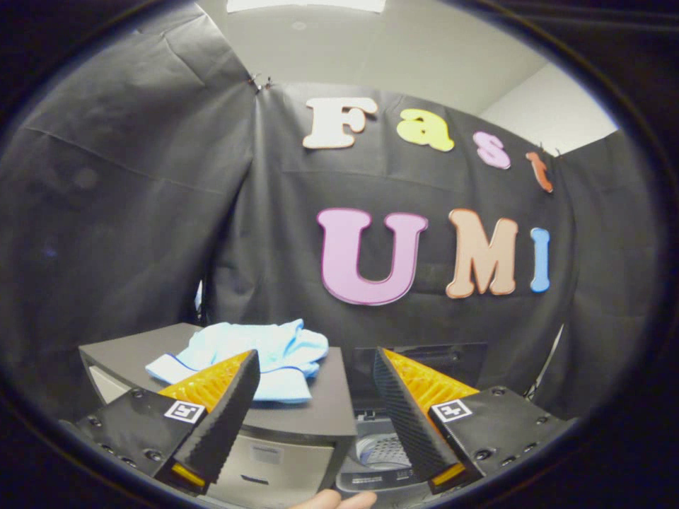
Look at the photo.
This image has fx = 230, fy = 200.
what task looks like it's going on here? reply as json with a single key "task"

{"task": "handling a piece of cloth with a gripper, probably to pick it up"}

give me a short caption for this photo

open gripper facing a wall of colorful letters

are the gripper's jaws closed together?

no, they're open

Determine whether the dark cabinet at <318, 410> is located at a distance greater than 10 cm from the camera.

yes

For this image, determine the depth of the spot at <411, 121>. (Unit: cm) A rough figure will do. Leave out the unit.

73

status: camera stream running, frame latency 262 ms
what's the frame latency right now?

262 ms

